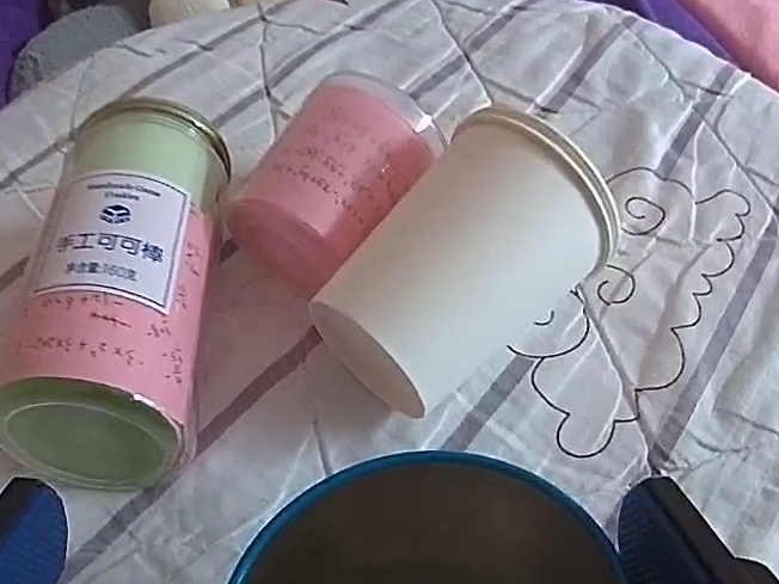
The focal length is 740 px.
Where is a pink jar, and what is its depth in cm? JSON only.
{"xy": [356, 143], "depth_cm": 26.4}
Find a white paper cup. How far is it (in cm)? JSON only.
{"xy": [509, 220], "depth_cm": 22.9}
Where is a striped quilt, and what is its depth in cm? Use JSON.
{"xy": [774, 338], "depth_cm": 25.0}
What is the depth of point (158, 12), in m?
0.823
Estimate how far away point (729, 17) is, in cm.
70.0
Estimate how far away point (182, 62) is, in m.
0.403
